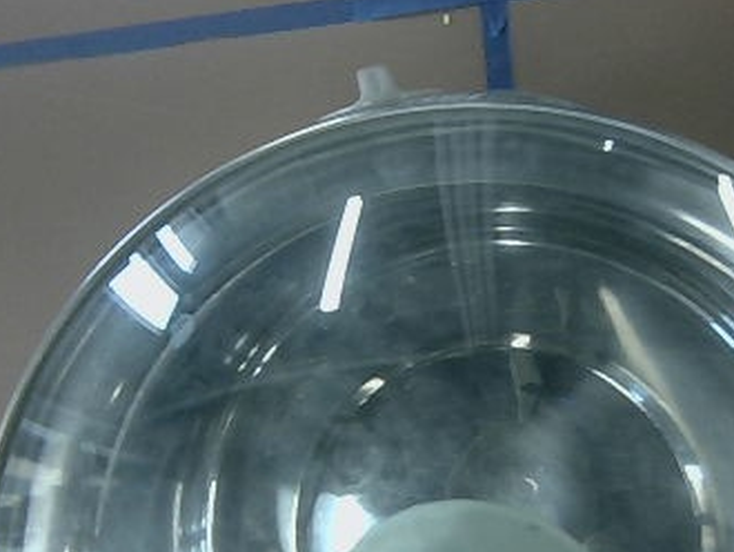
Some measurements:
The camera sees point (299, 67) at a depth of 38.7 cm.
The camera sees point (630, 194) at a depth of 24.4 cm.
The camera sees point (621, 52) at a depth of 36.2 cm.
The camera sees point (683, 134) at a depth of 35.6 cm.
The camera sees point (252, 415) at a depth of 31.0 cm.
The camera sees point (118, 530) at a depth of 28.1 cm.
